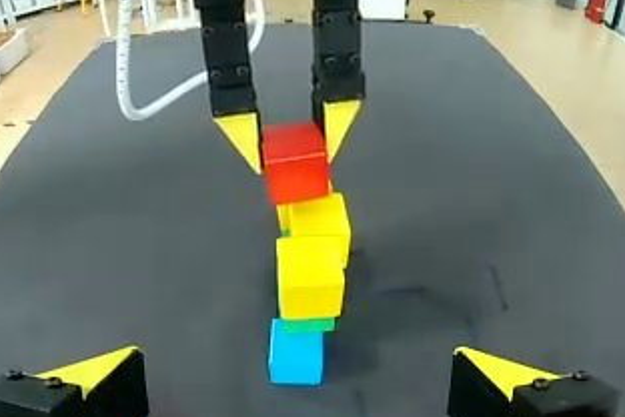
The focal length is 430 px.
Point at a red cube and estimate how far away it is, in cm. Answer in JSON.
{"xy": [293, 149], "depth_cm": 20.5}
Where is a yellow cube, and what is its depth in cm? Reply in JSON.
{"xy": [311, 271], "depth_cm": 19.6}
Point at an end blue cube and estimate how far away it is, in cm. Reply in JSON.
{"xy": [293, 351], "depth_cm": 22.9}
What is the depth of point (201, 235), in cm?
33.1
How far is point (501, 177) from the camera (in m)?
0.38
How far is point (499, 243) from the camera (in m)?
0.32
